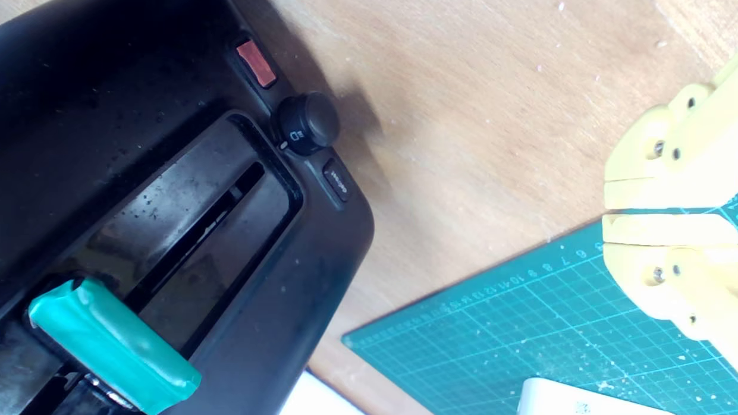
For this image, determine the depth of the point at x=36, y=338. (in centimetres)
15
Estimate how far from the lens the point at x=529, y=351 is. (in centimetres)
41
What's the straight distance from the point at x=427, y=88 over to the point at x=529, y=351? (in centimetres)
27
